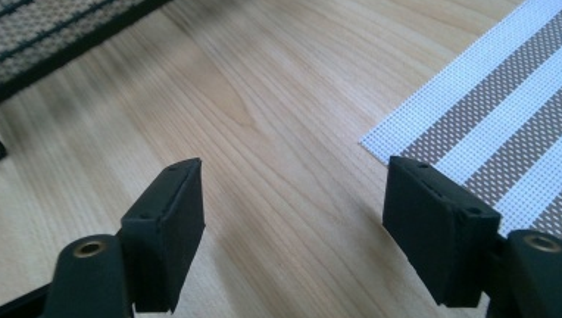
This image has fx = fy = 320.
**Question:** Compare the spot at 159,62 with the spot at 378,206: which one is closer to the camera?
**Answer:** The spot at 378,206.

**Question:** How far is the spot at 211,133 from me, looking through this camera?
**Answer:** 13 cm.

**Question:** The spot at 127,130: more than 10 cm from the lens or not?
**Answer:** Yes.

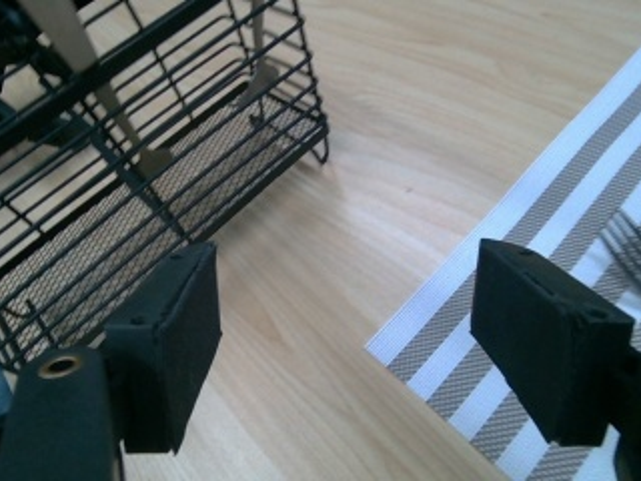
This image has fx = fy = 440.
**Question:** Compare the spot at 439,153 with the spot at 75,31: which one is closer to the camera?
**Answer:** The spot at 75,31.

**Question:** How far is the spot at 269,205 from me, looking through this camera?
**Answer:** 27 cm.

**Question:** The spot at 591,137: more than 12 cm from the lens or not?
**Answer:** Yes.

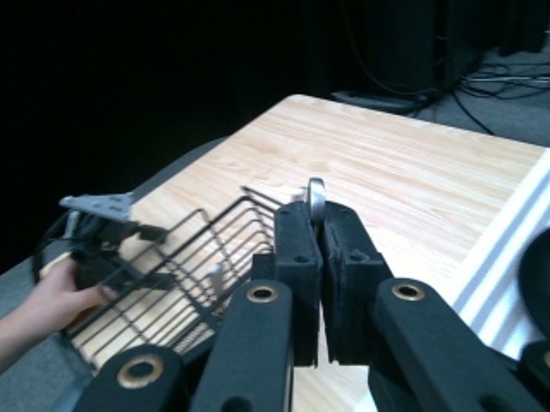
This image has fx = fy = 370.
**Question:** Compare the spot at 255,64 with the spot at 76,208: which one is closer to the camera?
**Answer:** The spot at 76,208.

**Question:** How far is the spot at 430,280 from me, looking through this camera?
**Answer:** 40 cm.

**Question:** The spot at 141,208: more than 160 cm from the lens or not?
**Answer:** No.

